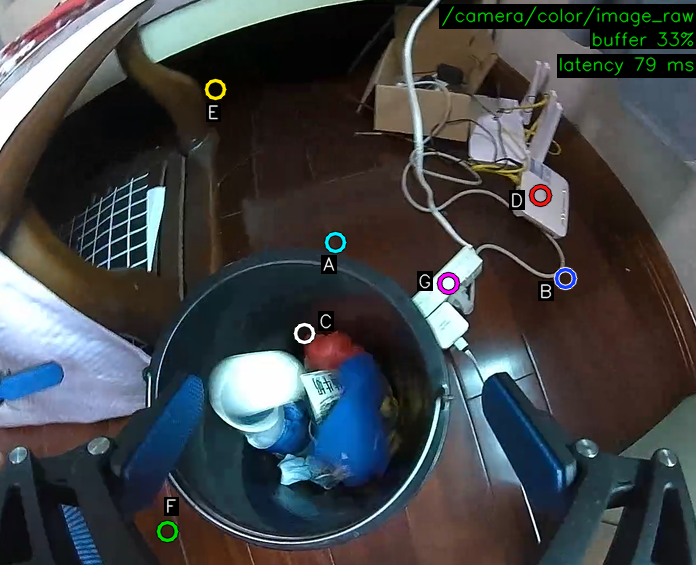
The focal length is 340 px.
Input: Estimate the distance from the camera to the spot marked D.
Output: 0.520 m
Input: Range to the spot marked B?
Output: 0.495 m
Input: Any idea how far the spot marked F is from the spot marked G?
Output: 0.598 m
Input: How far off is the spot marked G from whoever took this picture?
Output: 0.446 m
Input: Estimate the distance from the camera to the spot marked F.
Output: 0.375 m
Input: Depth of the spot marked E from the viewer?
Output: 0.835 m
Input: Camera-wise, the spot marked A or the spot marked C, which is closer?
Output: the spot marked C
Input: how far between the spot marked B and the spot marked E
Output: 1.026 m
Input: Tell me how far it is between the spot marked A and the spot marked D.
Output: 0.385 m
